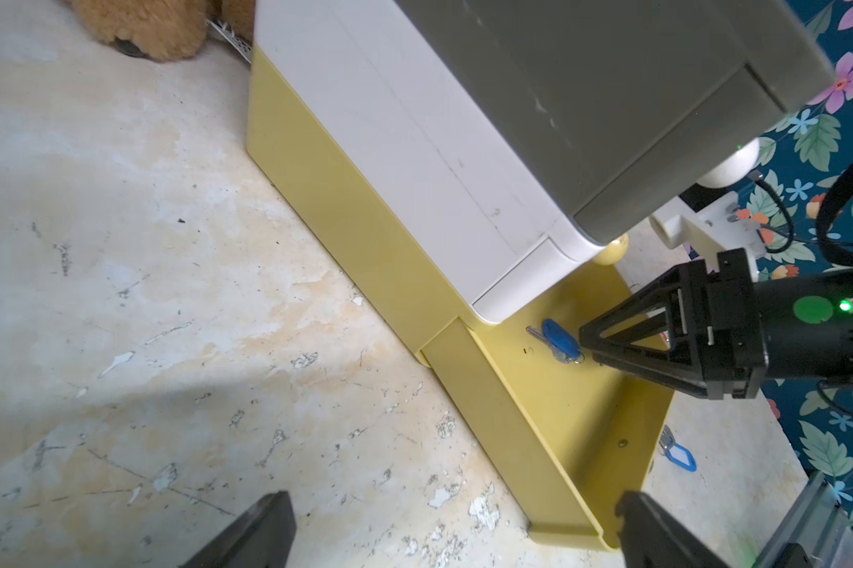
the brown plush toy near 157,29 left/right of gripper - left
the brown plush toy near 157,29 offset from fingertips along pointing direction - 19.9 centimeters
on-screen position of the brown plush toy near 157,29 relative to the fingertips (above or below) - above
